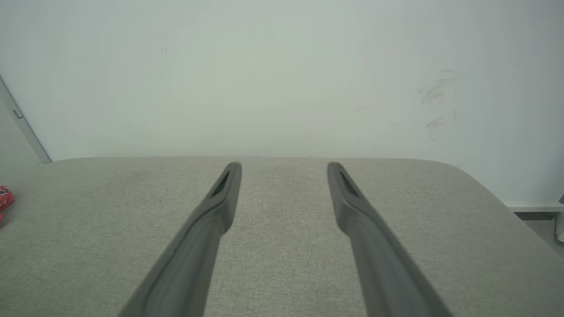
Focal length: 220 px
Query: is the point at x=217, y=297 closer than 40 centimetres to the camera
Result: yes
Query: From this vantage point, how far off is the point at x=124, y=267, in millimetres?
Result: 261 millimetres
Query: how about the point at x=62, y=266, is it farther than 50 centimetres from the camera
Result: no
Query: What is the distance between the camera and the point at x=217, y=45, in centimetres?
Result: 57.0 centimetres
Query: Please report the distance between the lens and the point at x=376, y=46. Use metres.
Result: 0.531 metres
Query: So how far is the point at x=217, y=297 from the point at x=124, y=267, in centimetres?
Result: 13.4 centimetres
